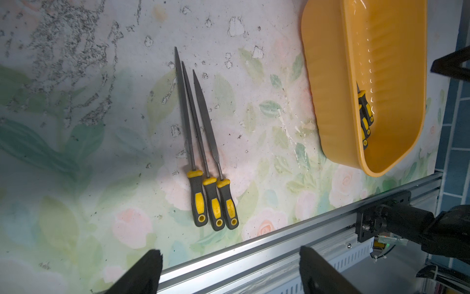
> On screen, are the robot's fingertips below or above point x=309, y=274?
In the photo, the robot's fingertips are above point x=309, y=274.
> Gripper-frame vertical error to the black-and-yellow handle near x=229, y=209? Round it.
The gripper should go 5cm down.
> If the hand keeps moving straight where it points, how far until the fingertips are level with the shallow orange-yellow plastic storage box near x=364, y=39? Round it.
I'd say 24cm.
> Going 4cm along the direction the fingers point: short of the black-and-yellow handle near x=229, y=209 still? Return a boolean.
True
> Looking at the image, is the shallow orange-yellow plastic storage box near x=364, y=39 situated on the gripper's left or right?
Right!
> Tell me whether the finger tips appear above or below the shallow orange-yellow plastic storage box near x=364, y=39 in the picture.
In the picture, the finger tips are below the shallow orange-yellow plastic storage box near x=364, y=39.
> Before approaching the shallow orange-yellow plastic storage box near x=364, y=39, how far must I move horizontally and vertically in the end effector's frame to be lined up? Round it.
Move 21cm to the right and 12cm up.
